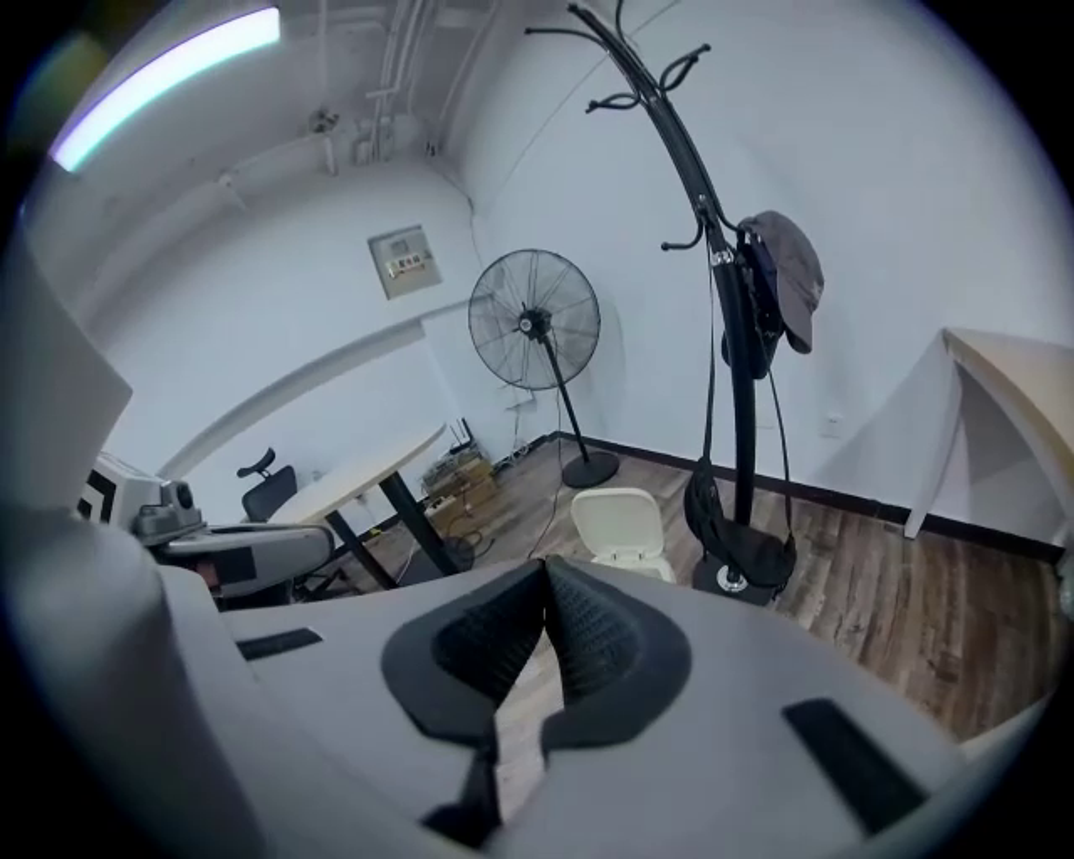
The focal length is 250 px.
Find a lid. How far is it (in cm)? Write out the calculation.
Position in the image: (613, 520)
Endpoints: (574, 522), (662, 522)
Span in the image = 662 - 574 = 88 px
Physical span ~ 19.3 cm
Distance from the camera = focal length * physical span / span in the image = 250 * 19.3 / 88 = 54.8 cm
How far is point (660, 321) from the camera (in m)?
1.161
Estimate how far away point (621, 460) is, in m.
1.809
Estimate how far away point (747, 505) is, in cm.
58.0
